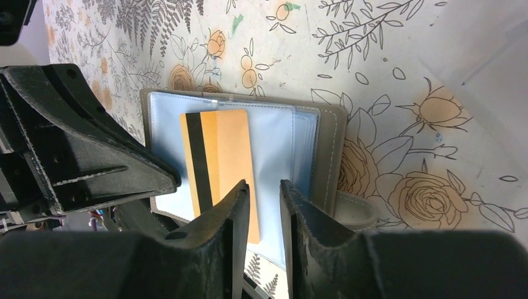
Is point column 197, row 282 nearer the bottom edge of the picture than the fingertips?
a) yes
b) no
a
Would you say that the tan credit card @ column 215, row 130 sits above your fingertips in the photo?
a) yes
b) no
a
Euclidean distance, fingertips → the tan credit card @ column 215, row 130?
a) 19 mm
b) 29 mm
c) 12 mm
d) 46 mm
d
